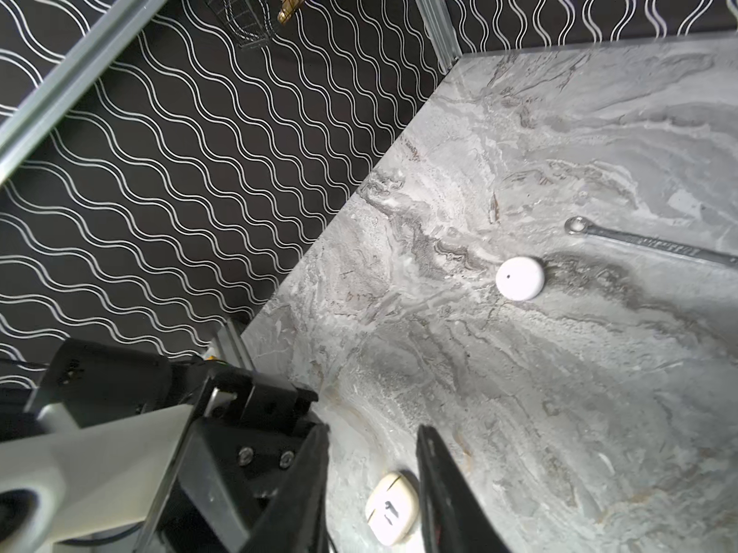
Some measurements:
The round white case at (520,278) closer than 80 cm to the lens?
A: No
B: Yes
B: Yes
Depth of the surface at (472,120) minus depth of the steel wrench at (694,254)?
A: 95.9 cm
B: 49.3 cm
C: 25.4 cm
C: 25.4 cm
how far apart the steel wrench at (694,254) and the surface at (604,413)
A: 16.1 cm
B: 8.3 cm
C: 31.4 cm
A: 16.1 cm
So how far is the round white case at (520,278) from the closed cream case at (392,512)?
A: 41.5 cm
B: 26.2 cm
B: 26.2 cm
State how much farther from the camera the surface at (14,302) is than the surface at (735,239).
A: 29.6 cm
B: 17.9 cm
B: 17.9 cm
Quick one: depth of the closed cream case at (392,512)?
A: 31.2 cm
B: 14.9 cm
A: 31.2 cm
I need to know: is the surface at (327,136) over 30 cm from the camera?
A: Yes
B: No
A: Yes
